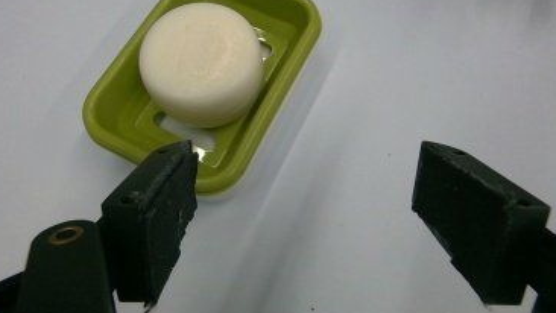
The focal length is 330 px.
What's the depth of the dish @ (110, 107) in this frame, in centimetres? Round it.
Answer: It's about 18 centimetres away.
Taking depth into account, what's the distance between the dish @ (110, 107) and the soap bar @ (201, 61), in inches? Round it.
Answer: About 2 inches.
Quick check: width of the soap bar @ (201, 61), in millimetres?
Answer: Best guess: 67 millimetres.
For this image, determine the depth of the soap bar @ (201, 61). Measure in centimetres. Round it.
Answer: Looks like 16 centimetres.
